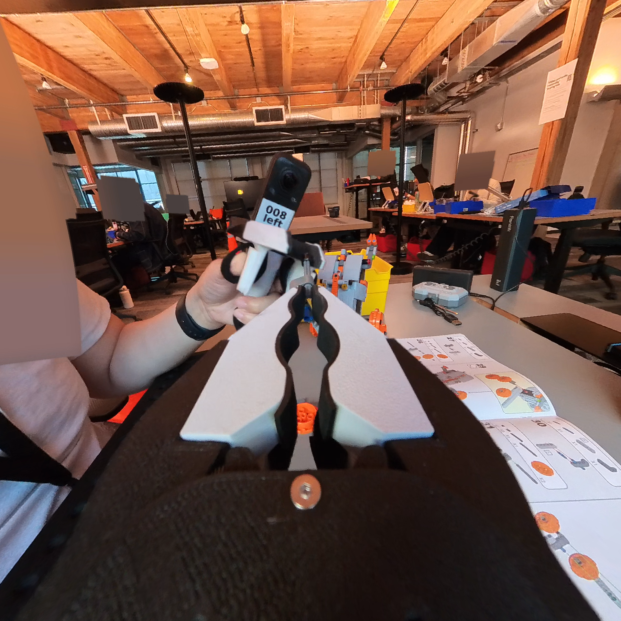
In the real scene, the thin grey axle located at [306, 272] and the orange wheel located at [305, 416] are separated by 19.1 cm, point to point.
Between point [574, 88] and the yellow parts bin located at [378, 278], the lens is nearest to the yellow parts bin located at [378, 278].
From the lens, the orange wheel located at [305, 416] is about 29.0 cm away.
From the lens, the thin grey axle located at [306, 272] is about 16.2 cm away.
